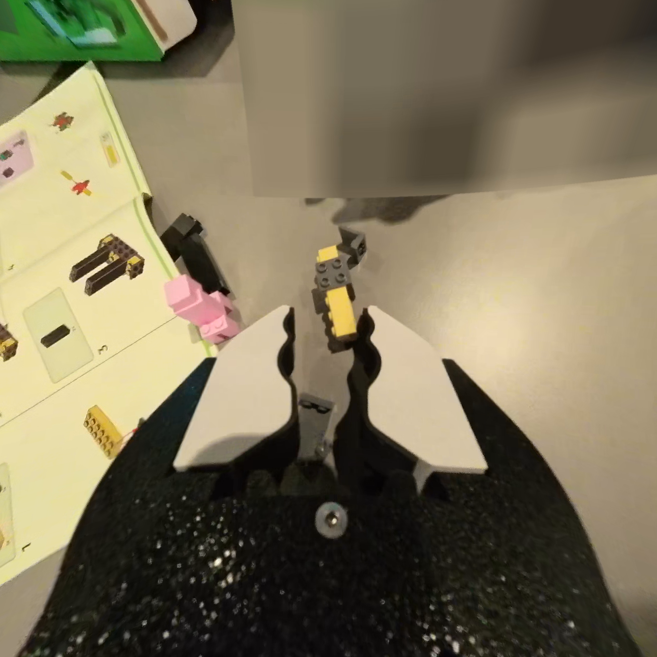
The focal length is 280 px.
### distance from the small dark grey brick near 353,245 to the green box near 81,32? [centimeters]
~34.3 cm

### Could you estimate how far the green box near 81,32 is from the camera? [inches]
~9.9 in

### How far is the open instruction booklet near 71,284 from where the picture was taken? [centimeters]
~18.0 cm

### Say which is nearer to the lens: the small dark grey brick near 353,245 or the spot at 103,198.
the small dark grey brick near 353,245

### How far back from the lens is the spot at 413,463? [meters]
~0.064 m

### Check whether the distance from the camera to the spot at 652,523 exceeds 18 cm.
no

